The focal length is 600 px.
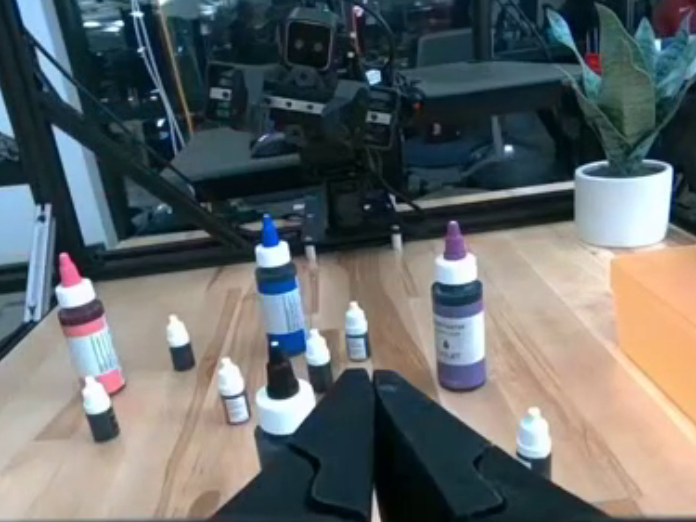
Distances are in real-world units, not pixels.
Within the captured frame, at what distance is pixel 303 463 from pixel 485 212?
0.700 m

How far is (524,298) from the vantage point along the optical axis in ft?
1.769

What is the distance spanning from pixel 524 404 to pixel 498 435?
1.50 inches

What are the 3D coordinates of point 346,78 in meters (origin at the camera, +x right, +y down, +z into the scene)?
(-0.003, -0.176, 0.591)

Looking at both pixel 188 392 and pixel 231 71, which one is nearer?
pixel 188 392

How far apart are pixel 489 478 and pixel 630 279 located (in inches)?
15.75

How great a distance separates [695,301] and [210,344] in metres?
0.388

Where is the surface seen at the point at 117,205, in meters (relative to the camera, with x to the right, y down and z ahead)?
(-0.335, -0.081, 0.859)

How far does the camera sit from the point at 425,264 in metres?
0.638

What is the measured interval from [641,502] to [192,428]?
27.6cm

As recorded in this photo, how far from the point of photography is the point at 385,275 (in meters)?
0.623

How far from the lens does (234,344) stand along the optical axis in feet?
1.682

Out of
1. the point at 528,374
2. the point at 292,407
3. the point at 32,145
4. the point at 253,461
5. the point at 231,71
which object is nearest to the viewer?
the point at 292,407

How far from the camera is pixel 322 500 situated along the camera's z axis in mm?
60

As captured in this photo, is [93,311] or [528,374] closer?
[528,374]

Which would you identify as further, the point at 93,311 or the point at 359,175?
the point at 359,175

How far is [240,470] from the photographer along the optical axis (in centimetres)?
36.0

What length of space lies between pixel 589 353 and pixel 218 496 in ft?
0.920

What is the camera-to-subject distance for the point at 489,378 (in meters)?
0.429

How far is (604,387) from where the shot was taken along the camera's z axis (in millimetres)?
406

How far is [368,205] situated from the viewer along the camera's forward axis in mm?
742

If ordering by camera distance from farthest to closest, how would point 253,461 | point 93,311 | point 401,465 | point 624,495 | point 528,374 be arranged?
point 93,311, point 528,374, point 253,461, point 624,495, point 401,465

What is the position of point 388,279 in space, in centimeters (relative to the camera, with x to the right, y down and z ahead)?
(4.0, 1.9, 61.1)
